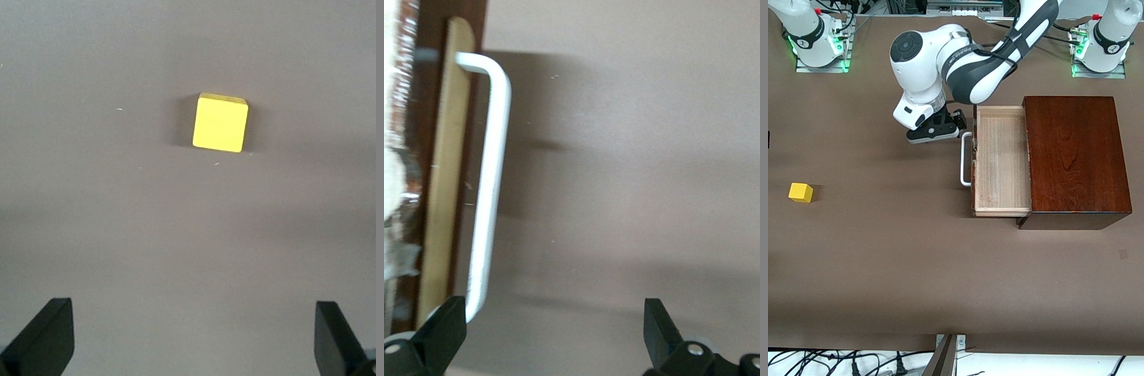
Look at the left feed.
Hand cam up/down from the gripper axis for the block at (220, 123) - up
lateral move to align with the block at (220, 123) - right: 0.4 in
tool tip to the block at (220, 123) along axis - 9.9 in
